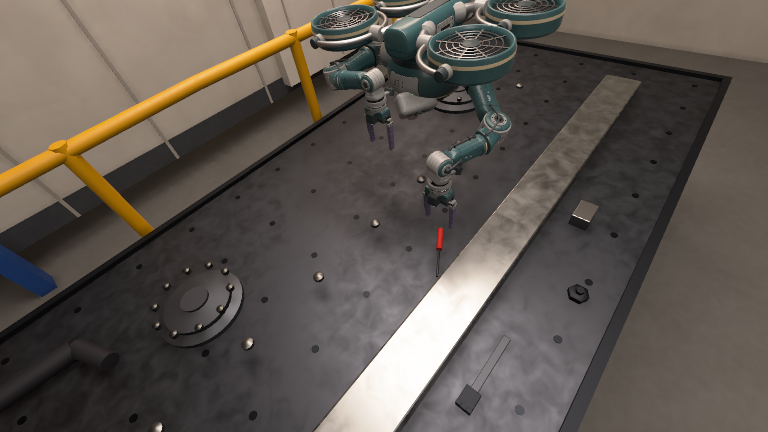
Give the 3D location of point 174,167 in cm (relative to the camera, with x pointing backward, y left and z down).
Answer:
(-321.4, 199.9, -46.3)

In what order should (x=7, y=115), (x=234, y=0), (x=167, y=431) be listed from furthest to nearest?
(x=234, y=0), (x=7, y=115), (x=167, y=431)

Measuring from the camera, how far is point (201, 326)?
102.1cm

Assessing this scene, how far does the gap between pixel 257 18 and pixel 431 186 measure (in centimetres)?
277.3

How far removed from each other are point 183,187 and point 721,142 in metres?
4.38

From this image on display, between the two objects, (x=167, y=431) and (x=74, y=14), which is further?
(x=74, y=14)

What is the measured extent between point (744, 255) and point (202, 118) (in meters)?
3.90

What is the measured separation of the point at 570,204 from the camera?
4.135ft

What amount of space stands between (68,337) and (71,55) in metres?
1.94

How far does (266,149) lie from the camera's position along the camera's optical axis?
10.589 ft

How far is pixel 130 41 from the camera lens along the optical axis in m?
2.30

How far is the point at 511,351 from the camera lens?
94.1 centimetres

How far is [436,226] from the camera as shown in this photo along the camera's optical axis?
1.27 meters

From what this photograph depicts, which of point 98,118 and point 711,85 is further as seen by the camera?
point 98,118

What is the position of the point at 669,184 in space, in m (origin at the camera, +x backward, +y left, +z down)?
(-1.266, -1.073, -0.118)

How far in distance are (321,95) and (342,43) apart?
2.88 meters

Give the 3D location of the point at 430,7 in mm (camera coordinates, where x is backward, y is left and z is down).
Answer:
(-1104, -152, -683)

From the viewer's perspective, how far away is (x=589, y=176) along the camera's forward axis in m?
1.34

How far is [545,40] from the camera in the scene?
4031mm

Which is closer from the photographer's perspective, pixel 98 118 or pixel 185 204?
pixel 98 118

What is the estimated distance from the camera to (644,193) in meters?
1.25

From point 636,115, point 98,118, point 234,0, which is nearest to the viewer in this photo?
point 636,115

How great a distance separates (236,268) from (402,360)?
28.25 inches
